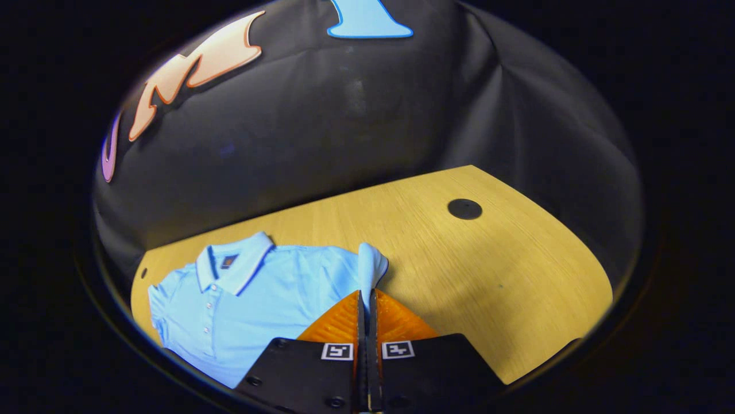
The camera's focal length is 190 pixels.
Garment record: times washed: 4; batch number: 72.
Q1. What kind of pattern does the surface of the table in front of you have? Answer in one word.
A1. Woodgrain

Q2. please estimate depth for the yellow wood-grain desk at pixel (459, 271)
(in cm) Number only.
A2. 18.1

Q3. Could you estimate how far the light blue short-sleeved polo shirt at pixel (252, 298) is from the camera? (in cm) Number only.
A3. 16.9

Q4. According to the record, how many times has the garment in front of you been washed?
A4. The garment has been washed 4 times.

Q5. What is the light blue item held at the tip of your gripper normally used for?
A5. Being worn as clothing

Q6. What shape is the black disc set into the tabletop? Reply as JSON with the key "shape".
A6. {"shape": "round"}

